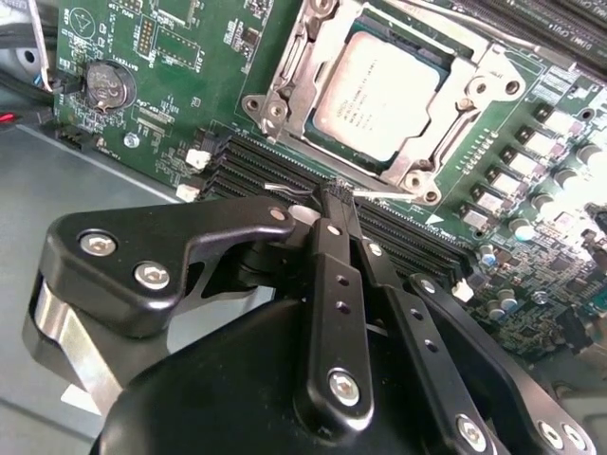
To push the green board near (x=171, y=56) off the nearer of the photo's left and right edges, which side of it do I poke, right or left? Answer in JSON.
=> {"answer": "right"}
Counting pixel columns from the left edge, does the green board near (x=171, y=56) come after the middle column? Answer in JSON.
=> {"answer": "no"}
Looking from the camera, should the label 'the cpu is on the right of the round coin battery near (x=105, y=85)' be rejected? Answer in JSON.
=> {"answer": "no"}
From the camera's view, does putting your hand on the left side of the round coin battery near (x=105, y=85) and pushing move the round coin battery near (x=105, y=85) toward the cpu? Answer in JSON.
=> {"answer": "yes"}
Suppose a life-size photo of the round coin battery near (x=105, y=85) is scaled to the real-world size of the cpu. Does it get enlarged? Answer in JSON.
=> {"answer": "yes"}
